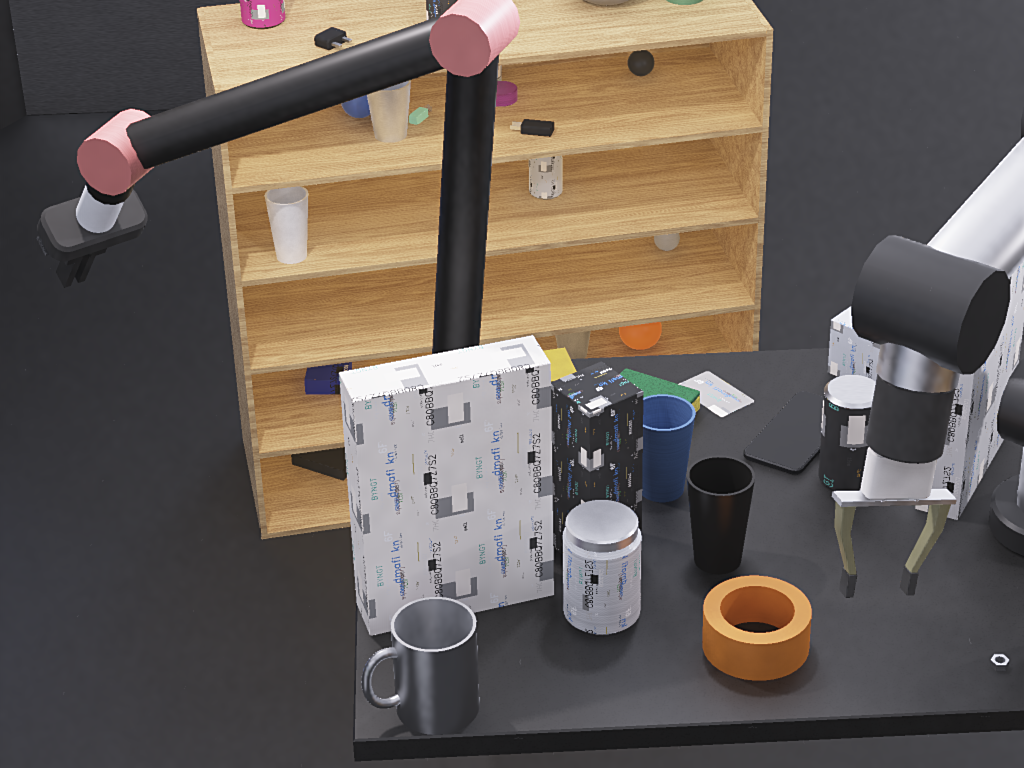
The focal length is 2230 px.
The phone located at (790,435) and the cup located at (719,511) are 0.9 feet apart.
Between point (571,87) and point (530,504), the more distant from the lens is point (571,87).
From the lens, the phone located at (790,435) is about 8.5 feet away.
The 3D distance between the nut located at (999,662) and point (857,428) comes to 1.1 feet.
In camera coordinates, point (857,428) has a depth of 8.1 feet.
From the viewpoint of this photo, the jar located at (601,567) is 7.4 feet away.
